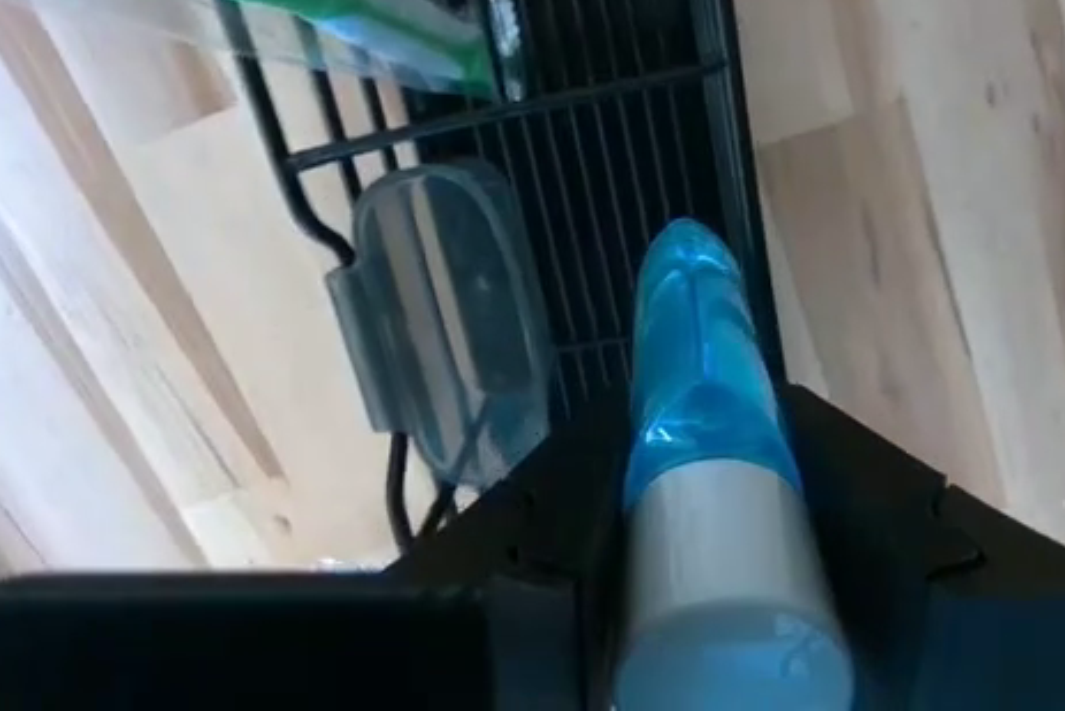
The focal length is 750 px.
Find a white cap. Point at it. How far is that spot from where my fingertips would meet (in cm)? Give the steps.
Where the fingertips would meet: pixel (704, 433), depth ≈ 11.0 cm
White cap: pixel (734, 645), depth ≈ 6.5 cm
Forward = object depth − fingertip depth = 6.5 − 11.0 = -4.5 cm
Right of the fingertips ≈ -0.1 cm
Down from the fingertips ≈ 1.1 cm
Total distance = √(forward² + right² + down²) = √((-4.5)² + (-0.1)² + 1.1²) = 4.6 cm
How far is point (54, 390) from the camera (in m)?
0.243
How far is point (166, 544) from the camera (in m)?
0.258
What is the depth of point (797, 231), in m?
0.215
